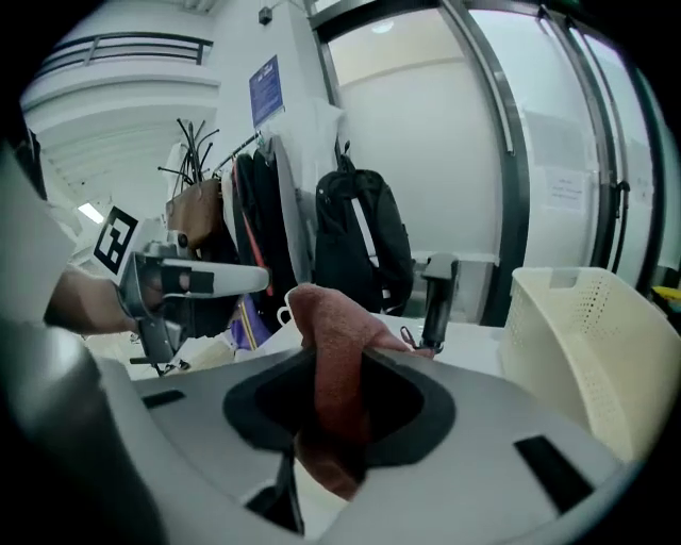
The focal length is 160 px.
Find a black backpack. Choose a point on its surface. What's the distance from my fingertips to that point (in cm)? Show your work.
Where the fingertips would meet: at (330, 346), depth ≈ 10.7 cm
Black backpack: at (379, 282), depth ≈ 51.9 cm
Forward = object depth - fingertip depth = 51.9 - 10.7 = 41.2 cm
Right of the fingertips ≈ 13.6 cm
Down from the fingertips ≈ -1.3 cm
Total distance = √(forward² + right² + down²) = √(41.2² + 13.6² + (-1.3)²) = 43.4 cm
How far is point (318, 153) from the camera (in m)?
0.524
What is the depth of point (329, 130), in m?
0.485
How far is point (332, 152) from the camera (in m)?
0.530
